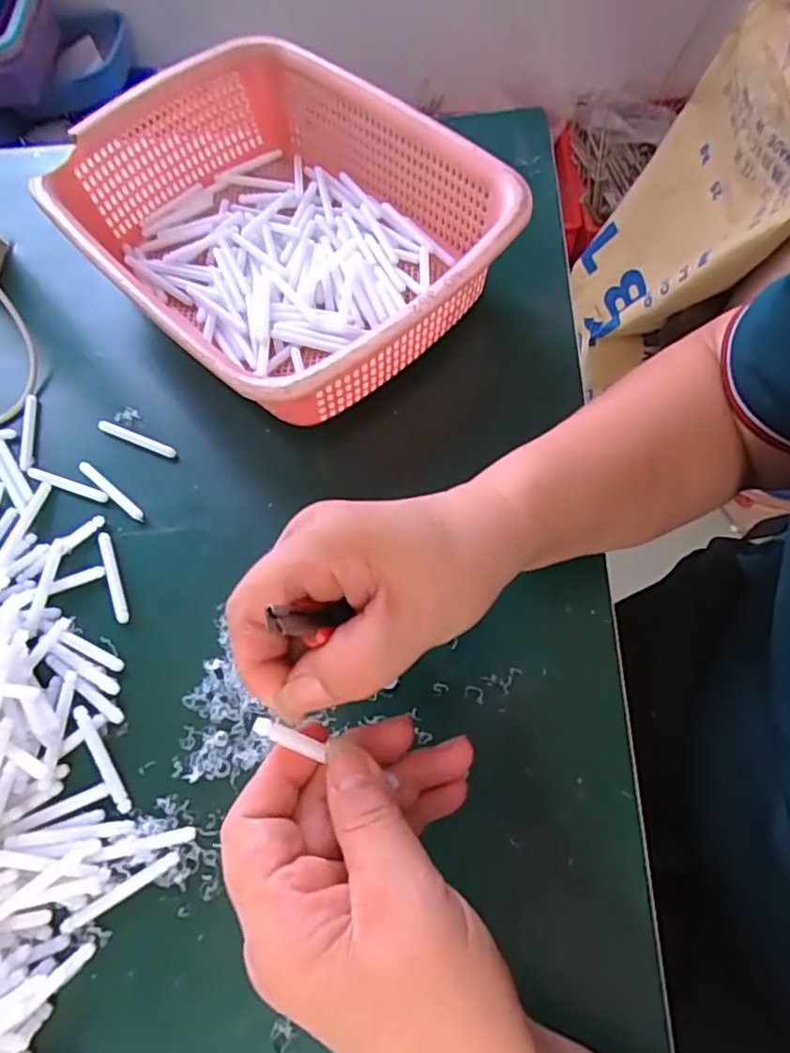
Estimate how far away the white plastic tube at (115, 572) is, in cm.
36.0
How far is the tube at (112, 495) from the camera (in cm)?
38.6
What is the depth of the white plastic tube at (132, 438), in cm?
40.2
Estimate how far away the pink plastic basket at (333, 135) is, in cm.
40.9
